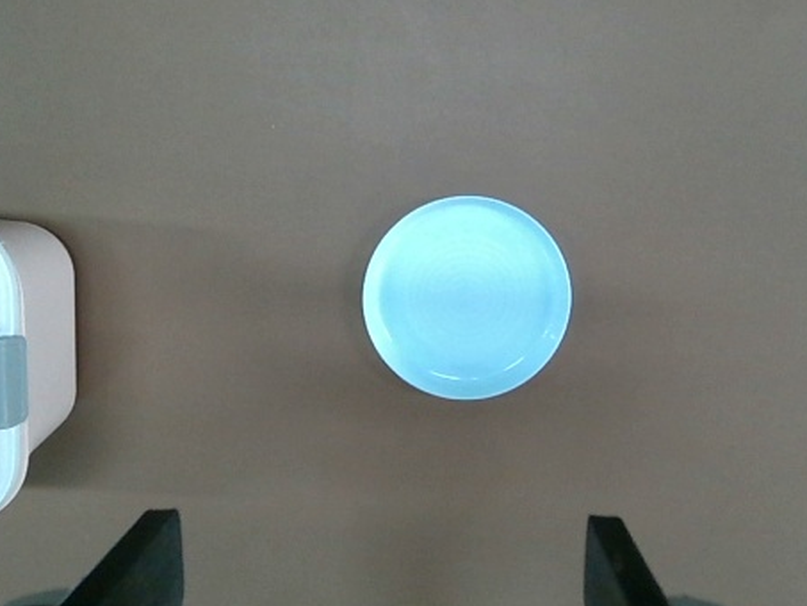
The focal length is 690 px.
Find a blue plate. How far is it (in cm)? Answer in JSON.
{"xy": [467, 298], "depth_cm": 62.0}
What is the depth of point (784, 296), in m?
0.630
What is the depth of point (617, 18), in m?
0.585
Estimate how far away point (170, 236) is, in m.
0.614
